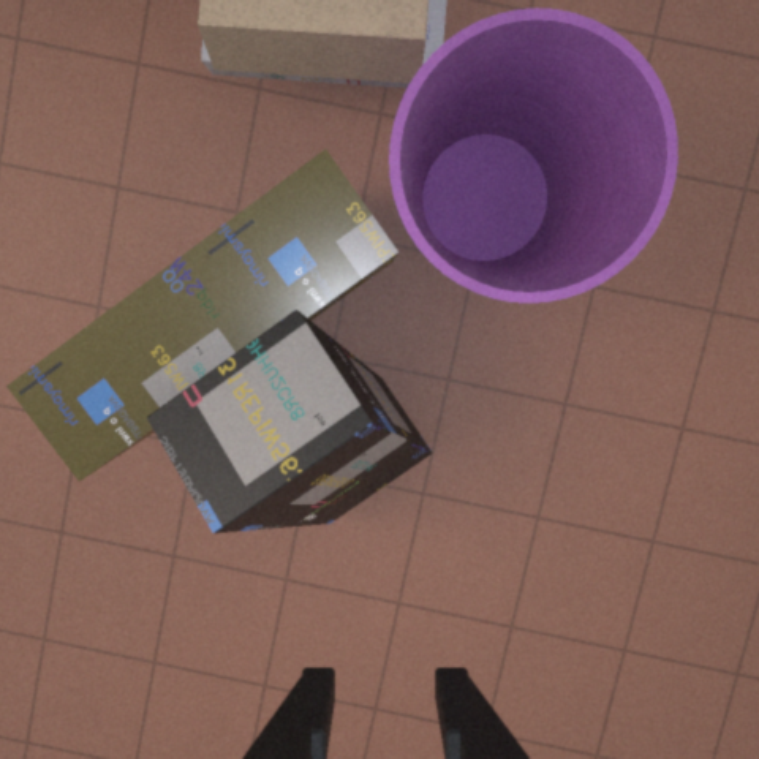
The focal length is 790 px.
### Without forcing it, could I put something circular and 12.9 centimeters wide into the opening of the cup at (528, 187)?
No

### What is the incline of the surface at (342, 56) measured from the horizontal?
Around 75 degrees

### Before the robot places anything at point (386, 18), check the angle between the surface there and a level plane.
Around 15 degrees

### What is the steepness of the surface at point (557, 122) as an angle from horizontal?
Around 83 degrees

